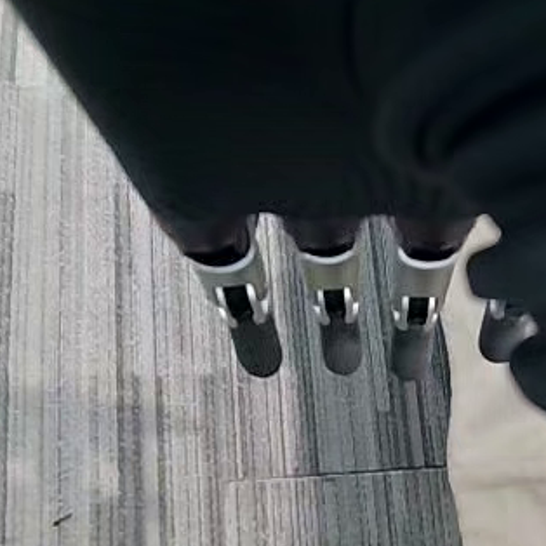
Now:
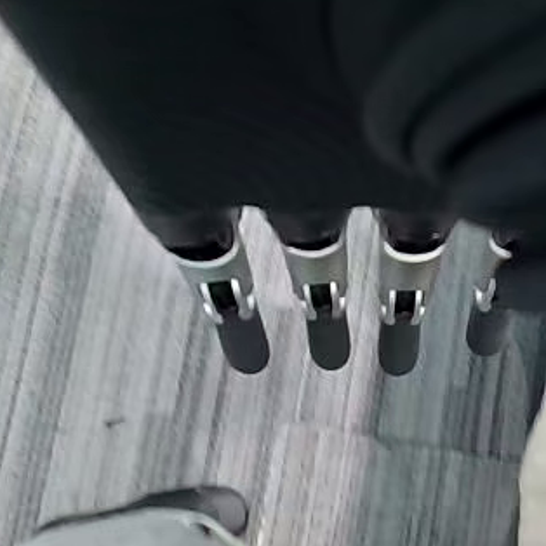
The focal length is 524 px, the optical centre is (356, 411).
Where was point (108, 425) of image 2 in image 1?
[56, 524]
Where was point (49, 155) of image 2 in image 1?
out of view
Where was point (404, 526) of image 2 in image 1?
out of view
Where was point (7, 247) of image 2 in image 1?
out of view
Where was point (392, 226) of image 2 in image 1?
on the gripper
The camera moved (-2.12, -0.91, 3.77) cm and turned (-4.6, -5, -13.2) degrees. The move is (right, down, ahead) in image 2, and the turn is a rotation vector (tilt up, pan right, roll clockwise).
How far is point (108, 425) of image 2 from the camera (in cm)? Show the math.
In image 1: (56, 524)
Lens distortion: small
With the camera's turn undone = (56, 524) rotated by (4.6, 5, 13.2) degrees = (104, 415)
Shift in y = 415 - 425 = -10 px
Pixels from centre = 415 - 411 = 4 px
Depth = (focal length · move down - pixels from centre · move ahead) / shift = (524 · (-0.91) - 4 · 3.77) / (-10) = (-476.84 - 15.08) / (-10) = -491.92 / (-10) = 49.2 cm
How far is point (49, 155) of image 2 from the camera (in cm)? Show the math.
In image 1: out of view, so can't triangulate
Depth ≈ 49.6 cm
